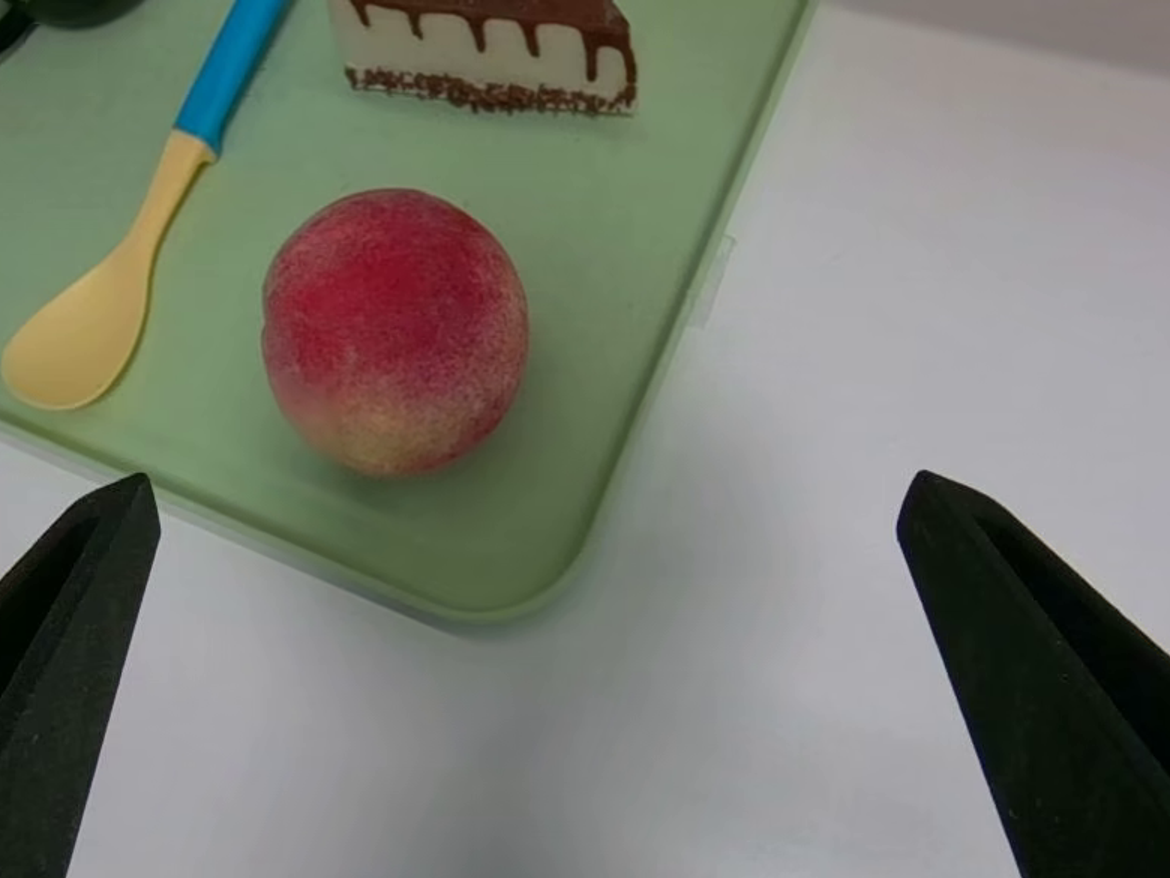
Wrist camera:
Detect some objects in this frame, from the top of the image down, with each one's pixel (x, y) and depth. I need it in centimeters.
- red peach: [395, 332]; 23.2 cm
- yellow spoon: [71, 351]; 32.2 cm

